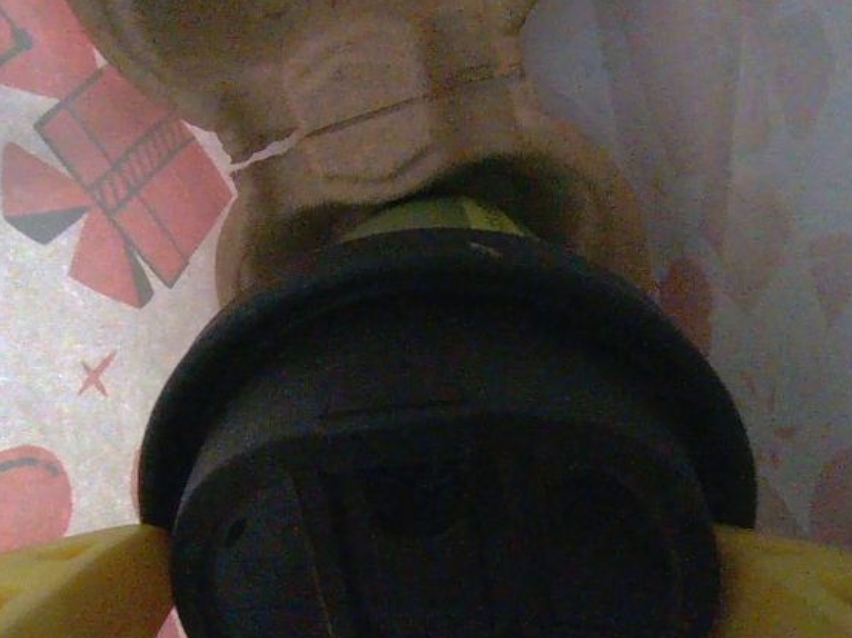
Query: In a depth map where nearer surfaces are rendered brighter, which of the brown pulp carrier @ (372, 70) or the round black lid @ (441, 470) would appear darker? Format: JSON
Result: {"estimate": "the brown pulp carrier"}
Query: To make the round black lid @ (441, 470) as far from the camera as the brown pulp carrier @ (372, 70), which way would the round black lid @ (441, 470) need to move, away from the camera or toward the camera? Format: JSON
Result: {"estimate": "away from the camera"}
